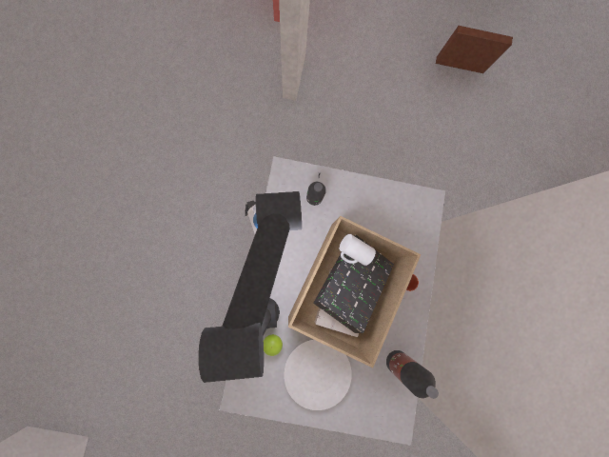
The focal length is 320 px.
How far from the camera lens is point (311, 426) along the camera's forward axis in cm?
118.5

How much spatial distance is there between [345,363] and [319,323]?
0.192 m

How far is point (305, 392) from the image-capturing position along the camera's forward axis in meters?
1.192

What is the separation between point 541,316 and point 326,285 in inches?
28.32

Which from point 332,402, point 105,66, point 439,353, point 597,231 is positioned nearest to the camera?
point 597,231

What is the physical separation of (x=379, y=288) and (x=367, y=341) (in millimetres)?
194

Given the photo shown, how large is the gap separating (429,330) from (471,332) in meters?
0.410

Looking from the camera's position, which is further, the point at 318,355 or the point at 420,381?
the point at 318,355

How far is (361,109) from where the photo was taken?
2250mm

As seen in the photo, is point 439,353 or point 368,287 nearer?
point 368,287

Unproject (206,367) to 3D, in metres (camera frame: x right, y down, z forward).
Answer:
(-0.156, 0.221, 0.507)

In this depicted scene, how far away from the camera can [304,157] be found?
2186 millimetres

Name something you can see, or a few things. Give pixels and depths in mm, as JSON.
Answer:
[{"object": "mug", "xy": [356, 250], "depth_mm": 1042}, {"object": "plate", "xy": [317, 375], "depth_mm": 1205}, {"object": "box", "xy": [354, 290], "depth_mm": 1100}, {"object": "bottle", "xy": [412, 374], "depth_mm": 998}]

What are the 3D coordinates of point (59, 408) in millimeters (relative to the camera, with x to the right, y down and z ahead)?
(-1480, 1089, 1916)

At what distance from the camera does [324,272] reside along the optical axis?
1256mm

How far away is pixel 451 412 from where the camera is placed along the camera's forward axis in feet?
4.750

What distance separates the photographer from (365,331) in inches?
47.81

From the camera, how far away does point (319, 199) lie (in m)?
1.183
